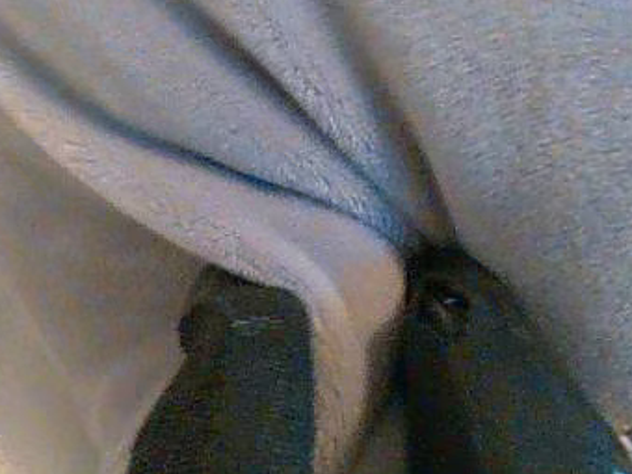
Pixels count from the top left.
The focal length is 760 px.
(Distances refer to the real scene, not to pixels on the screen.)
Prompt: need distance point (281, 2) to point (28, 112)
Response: It's about 0.034m.

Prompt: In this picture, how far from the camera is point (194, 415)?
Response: It's 0.067m away.

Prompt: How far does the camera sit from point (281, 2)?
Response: 0.082m or so.

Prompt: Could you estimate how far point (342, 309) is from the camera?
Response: Approximately 0.084m.

